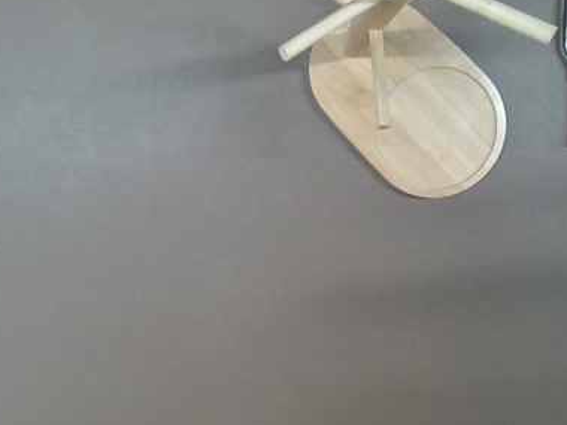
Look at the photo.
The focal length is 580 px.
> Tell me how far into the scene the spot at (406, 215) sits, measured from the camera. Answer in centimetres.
Around 61.4 centimetres.
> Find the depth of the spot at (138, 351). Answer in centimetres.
Around 62.2 centimetres.
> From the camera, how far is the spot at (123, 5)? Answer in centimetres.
Around 58.9 centimetres.
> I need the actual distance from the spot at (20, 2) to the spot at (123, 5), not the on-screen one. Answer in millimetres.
Around 105 millimetres.
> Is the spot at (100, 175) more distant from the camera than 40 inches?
No.
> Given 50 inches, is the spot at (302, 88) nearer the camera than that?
Yes.
